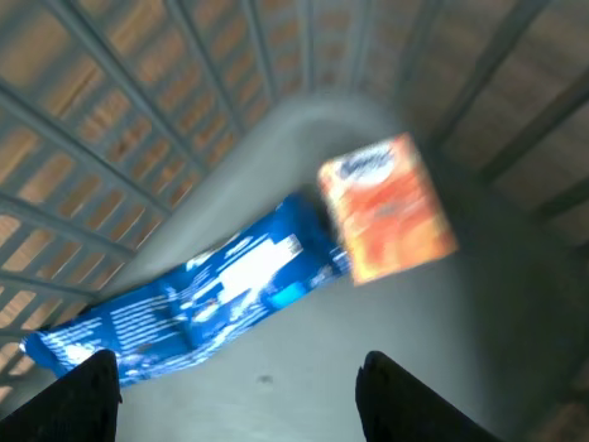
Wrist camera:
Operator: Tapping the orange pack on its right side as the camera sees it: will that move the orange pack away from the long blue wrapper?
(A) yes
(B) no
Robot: B
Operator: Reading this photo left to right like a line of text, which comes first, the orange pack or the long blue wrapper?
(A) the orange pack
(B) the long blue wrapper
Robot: B
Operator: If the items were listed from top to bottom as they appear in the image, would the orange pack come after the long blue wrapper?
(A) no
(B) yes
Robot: A
